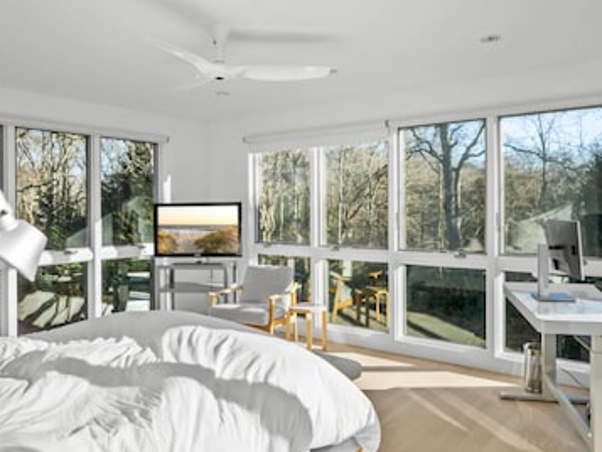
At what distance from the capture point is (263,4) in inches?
111

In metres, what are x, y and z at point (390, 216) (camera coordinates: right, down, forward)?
(0.85, -0.09, 5.05)

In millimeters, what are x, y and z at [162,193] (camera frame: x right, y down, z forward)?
(-1544, -369, 6028)

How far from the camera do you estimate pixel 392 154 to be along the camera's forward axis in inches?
196

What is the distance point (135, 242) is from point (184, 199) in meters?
0.77

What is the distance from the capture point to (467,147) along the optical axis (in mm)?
4590

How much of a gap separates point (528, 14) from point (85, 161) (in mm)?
4276

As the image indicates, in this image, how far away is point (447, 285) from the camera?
4.76 metres

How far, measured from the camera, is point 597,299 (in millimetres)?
3245

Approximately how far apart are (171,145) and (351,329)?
2.85 metres

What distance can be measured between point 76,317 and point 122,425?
399 cm

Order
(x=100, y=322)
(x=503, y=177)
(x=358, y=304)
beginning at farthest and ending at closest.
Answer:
(x=358, y=304)
(x=503, y=177)
(x=100, y=322)

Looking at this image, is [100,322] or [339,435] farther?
[100,322]

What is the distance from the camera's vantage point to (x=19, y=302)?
495 centimetres

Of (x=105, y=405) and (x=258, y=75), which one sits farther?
(x=258, y=75)

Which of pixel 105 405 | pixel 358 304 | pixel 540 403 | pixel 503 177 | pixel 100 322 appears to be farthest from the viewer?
pixel 358 304

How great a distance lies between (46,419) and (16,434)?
0.14 meters

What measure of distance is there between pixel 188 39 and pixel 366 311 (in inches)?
124

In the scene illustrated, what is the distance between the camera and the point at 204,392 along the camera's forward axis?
201 cm

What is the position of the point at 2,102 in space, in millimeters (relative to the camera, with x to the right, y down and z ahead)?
(-2579, -1074, 4680)

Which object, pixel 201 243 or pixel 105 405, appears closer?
pixel 105 405

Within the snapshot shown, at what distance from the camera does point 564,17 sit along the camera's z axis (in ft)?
9.91

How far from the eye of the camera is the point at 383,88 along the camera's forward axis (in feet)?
15.6
